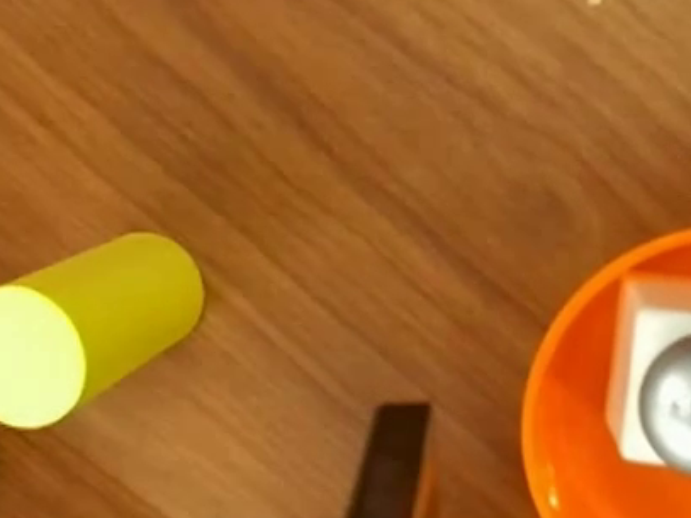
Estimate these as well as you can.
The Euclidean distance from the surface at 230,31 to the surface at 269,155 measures 3cm.
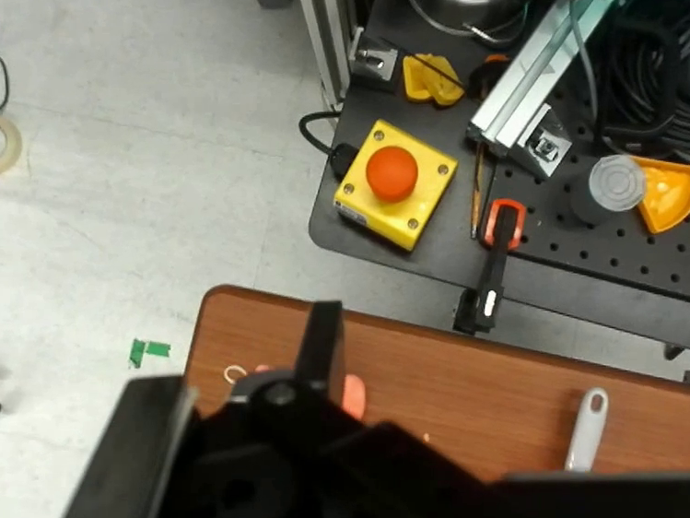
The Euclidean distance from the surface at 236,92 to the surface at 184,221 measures 27cm.
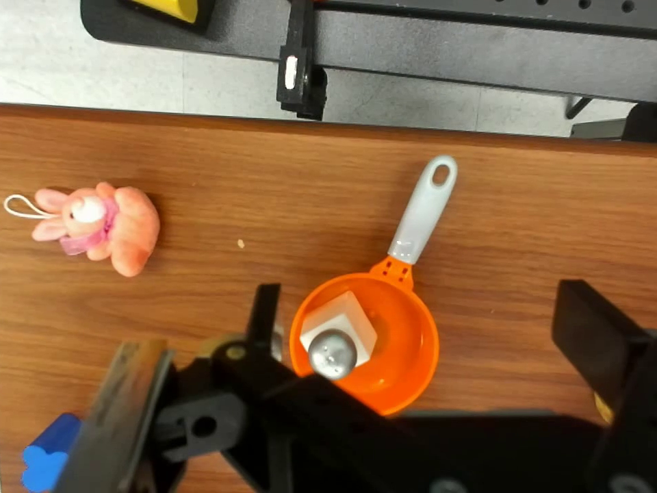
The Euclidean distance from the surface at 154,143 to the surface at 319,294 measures 14cm.
